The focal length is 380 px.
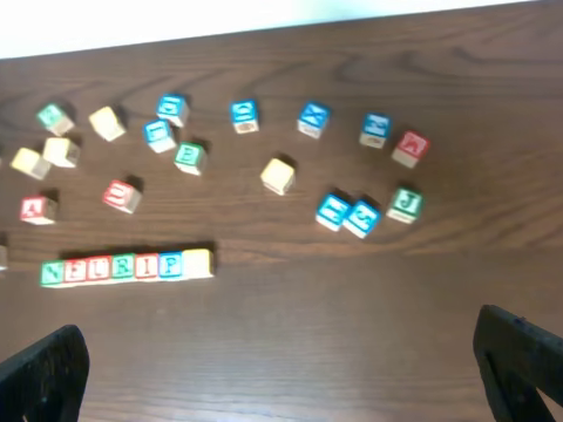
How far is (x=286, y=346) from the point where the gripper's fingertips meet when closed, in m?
0.37

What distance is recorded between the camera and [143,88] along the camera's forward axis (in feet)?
1.82

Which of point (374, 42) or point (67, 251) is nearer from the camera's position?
point (67, 251)

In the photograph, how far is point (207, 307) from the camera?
18.22 inches

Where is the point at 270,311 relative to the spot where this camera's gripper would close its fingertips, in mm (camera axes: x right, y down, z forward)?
(-10, 86, 361)

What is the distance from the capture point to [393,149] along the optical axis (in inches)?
19.74

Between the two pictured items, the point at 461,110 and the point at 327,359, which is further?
the point at 461,110

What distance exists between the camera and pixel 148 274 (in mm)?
447

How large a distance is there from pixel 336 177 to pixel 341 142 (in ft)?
0.17

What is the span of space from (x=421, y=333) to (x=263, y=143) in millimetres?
306

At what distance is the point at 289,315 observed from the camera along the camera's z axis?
453 millimetres

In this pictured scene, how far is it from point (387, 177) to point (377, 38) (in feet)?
0.71

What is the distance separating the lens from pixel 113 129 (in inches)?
20.33

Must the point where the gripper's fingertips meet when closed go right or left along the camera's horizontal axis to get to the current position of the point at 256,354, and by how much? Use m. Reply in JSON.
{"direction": "left", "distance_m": 0.026}

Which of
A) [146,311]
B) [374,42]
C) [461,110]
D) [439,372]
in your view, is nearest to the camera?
[439,372]

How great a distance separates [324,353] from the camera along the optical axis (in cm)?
43.9

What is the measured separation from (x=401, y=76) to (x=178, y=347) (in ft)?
1.51

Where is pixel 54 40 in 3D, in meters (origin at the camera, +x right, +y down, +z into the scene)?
(-0.348, -0.261, 0.565)

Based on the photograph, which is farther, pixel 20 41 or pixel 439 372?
pixel 20 41

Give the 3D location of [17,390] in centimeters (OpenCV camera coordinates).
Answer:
(-4.9, 3.4, 6.9)

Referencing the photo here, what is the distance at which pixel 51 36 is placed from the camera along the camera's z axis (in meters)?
0.56

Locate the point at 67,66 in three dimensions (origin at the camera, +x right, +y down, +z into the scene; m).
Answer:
(-0.334, -0.226, 0.577)

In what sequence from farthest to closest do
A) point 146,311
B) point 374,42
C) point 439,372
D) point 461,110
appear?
point 374,42 > point 461,110 > point 146,311 > point 439,372

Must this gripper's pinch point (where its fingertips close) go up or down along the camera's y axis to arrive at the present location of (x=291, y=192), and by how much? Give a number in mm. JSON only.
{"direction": "up", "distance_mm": 58}

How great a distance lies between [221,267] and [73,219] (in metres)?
0.22

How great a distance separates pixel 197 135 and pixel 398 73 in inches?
11.52

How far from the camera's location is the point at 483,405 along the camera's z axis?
413mm
